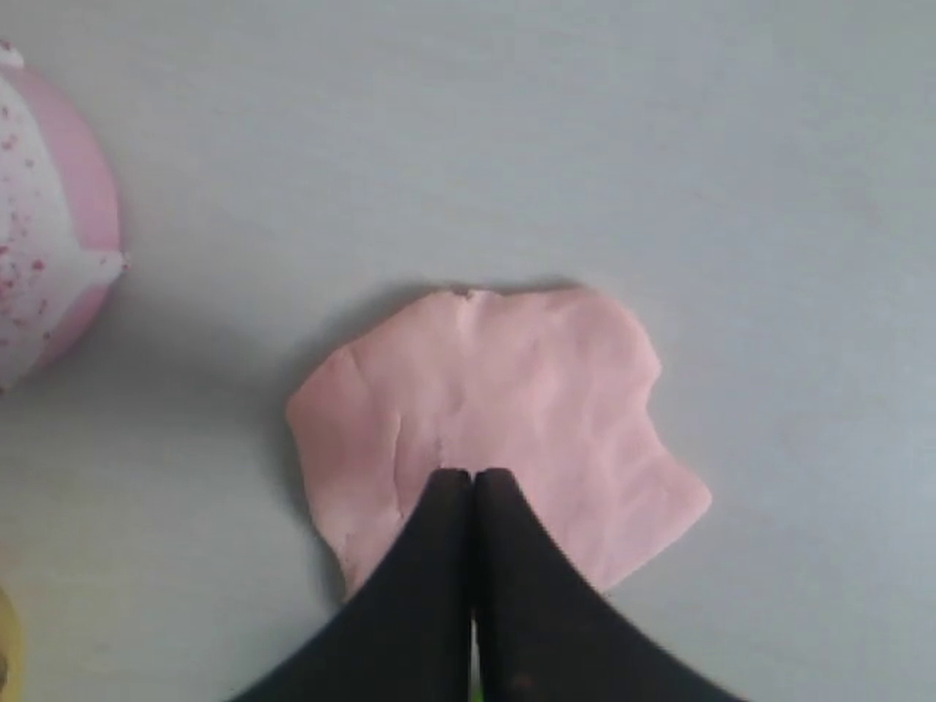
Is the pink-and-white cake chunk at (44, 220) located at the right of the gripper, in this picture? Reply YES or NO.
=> NO
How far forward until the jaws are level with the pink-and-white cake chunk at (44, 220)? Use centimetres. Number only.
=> 1.4
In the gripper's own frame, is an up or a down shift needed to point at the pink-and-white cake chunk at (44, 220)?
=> up
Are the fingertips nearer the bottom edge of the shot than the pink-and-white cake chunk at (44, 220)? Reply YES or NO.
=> YES
